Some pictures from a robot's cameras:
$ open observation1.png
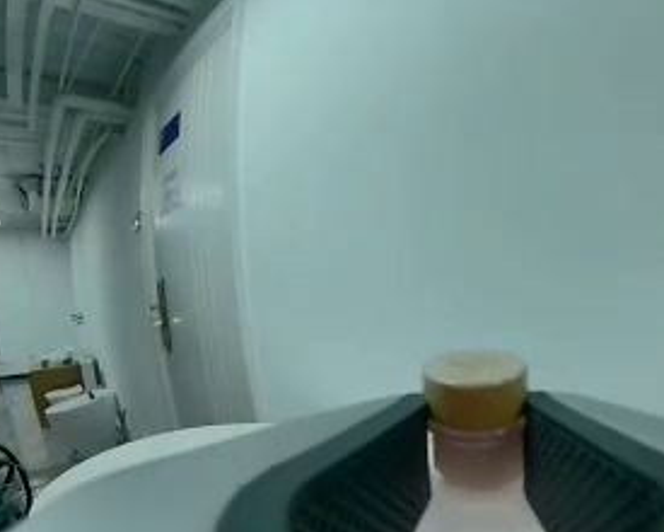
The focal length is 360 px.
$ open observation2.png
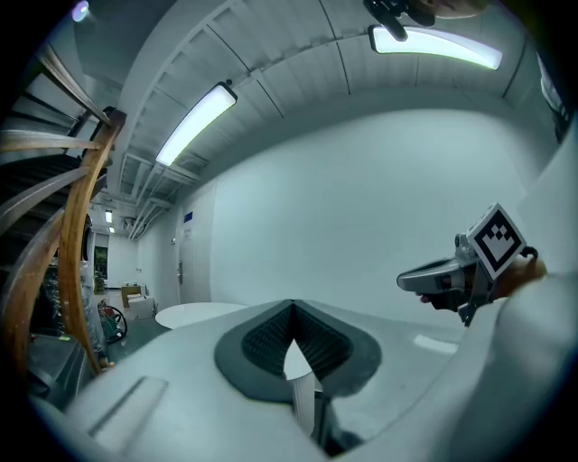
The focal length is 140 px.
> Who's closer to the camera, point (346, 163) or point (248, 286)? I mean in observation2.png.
point (346, 163)
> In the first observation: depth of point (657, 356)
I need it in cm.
33.5
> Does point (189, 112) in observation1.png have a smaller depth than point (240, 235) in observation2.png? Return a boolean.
false
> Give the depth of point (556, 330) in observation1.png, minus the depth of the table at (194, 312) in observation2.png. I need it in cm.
-32.9
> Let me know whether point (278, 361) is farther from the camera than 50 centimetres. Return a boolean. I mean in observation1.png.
true
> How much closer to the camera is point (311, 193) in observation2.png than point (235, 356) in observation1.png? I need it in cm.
28.4
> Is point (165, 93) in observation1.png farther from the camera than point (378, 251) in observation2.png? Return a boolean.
true
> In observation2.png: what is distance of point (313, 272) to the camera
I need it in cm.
80.9
